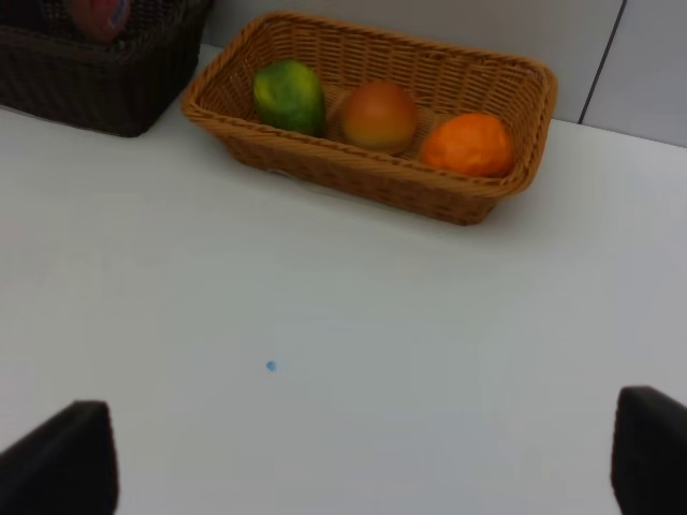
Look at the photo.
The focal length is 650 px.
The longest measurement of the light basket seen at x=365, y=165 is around 0.281 m.
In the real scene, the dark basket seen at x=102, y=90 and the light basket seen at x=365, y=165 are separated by 0.226 m, point to point.
